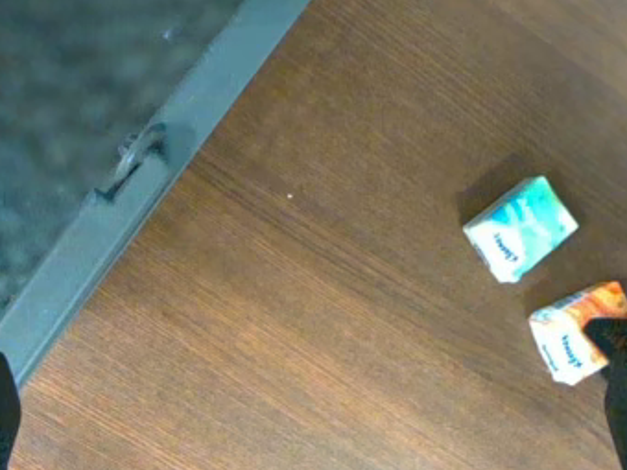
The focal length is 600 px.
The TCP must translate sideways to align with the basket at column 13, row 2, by 21.7cm to the left.
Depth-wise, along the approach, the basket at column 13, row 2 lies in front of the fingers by 36.1cm.
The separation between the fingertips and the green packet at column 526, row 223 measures 40.0cm.
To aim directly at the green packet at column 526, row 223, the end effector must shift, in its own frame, down.
